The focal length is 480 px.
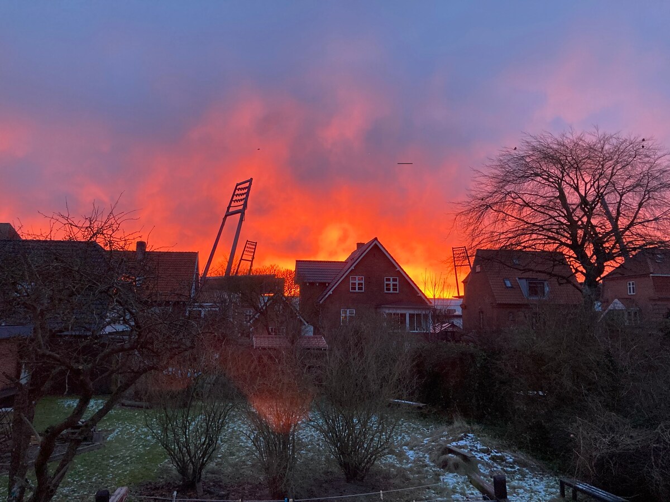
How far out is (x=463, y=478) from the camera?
29.4ft

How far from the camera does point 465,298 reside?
3925cm

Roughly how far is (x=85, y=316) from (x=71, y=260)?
0.57 meters

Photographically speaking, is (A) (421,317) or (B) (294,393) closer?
(B) (294,393)

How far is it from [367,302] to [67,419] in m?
29.6

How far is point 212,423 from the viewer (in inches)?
320

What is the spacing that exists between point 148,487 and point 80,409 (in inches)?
186

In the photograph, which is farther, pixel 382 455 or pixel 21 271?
pixel 382 455

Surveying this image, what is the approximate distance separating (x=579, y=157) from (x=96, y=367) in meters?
19.2

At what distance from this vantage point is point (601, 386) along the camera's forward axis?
30.9 ft

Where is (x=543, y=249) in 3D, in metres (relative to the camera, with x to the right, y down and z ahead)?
(8.36, -0.08, 19.38)

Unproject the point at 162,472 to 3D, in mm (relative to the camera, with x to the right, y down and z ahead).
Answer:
(-3245, 4157, 9078)

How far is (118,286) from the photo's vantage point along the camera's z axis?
14.0 ft

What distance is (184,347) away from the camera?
490 centimetres

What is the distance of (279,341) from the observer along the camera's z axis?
1088 cm

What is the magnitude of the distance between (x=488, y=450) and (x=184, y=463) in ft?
20.8

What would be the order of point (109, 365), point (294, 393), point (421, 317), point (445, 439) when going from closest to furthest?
point (109, 365)
point (294, 393)
point (445, 439)
point (421, 317)

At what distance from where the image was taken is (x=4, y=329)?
45.8ft

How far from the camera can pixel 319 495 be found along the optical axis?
777 centimetres

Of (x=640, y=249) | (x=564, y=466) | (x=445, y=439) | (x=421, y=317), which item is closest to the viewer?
(x=564, y=466)

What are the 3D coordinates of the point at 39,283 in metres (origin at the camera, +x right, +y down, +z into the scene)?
(-2.52, 0.28, 4.13)

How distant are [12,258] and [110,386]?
16262 millimetres

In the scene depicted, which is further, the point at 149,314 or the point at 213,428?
the point at 213,428
